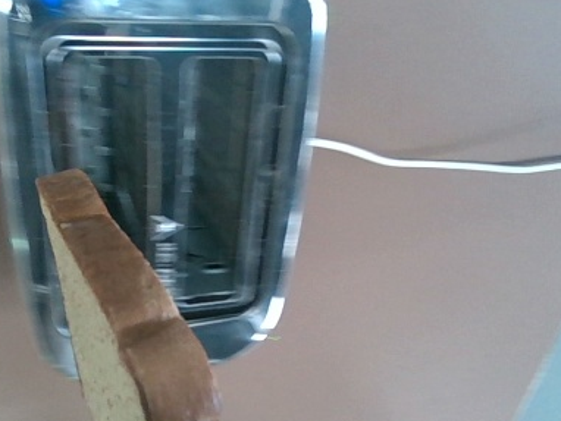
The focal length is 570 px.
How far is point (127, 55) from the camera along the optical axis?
25.2 centimetres

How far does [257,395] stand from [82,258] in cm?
51.6

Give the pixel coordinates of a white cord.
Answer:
(478,165)

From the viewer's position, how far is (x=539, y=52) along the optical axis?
57.7 cm

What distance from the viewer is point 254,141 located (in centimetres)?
30.5

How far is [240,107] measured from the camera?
1.011 ft

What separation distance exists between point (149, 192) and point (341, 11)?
27.1 centimetres

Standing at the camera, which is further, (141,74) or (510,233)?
(510,233)

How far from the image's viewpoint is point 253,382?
63.3 centimetres

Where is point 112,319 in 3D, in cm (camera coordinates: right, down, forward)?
(-4.5, 2.9, 14.7)

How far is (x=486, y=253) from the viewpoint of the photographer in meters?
0.679

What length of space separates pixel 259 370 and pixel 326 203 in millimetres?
209

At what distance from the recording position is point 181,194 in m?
0.298

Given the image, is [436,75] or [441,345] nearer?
[436,75]

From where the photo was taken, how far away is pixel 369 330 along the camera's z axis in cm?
66.4

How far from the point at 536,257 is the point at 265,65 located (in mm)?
548

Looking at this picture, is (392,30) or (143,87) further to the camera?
(392,30)

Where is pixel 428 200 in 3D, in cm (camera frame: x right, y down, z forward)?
(15.0, -0.9, 60.9)
